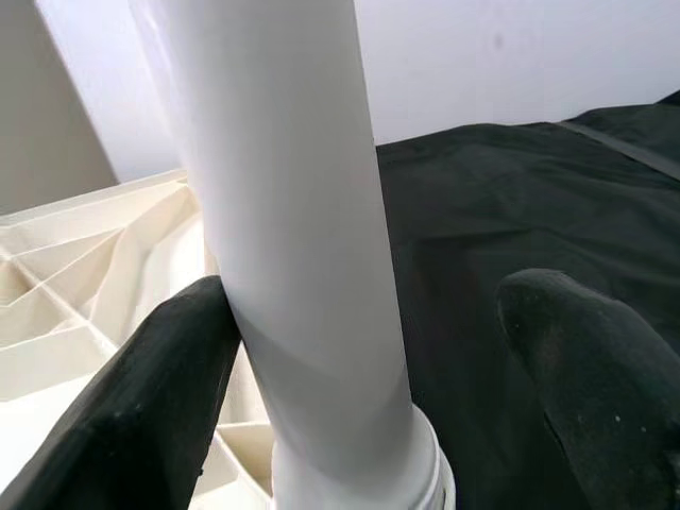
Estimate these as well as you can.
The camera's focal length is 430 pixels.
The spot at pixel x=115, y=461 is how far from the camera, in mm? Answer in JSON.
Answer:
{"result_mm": 56}
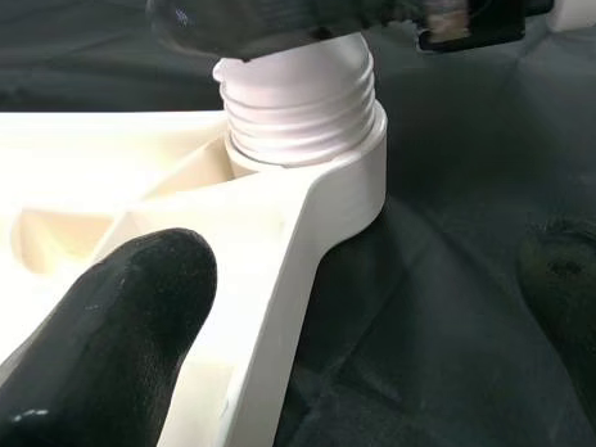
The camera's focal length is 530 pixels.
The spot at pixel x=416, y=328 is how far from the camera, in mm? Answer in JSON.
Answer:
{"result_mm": 189}
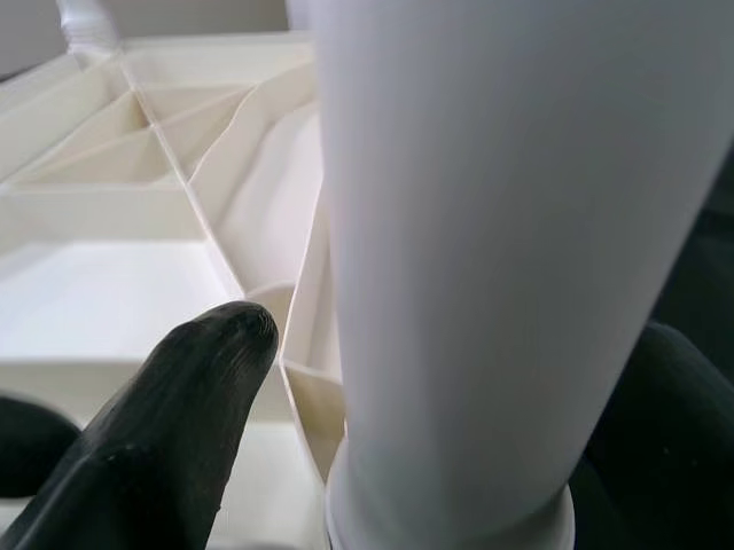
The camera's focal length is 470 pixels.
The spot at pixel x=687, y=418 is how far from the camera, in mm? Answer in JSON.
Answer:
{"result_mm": 61}
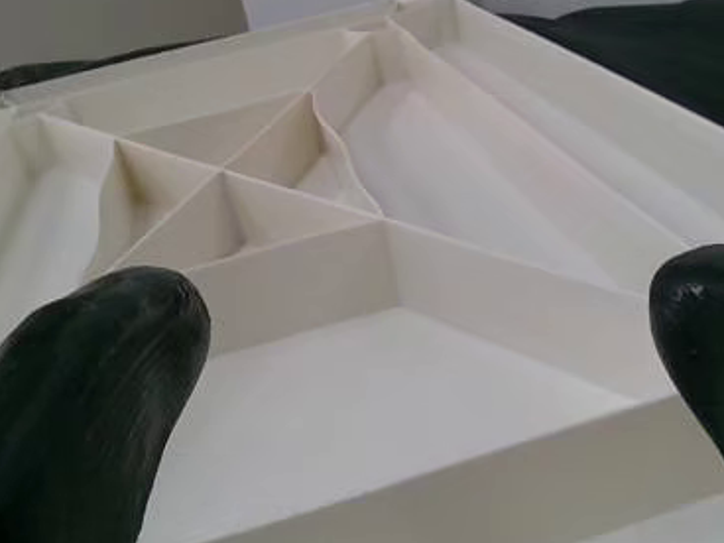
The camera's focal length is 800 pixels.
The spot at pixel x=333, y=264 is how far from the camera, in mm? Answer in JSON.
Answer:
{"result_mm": 223}
